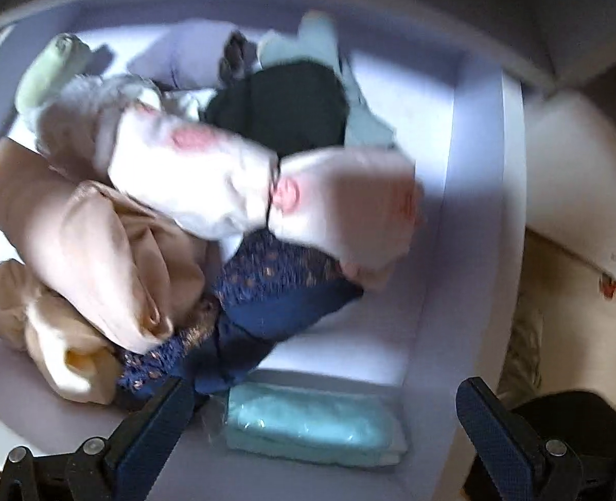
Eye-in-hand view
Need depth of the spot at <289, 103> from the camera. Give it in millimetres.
187 millimetres
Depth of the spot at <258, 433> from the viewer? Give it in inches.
7.5 inches
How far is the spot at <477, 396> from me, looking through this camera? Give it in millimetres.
83 millimetres
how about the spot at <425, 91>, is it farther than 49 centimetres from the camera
no
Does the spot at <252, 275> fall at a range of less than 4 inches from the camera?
no
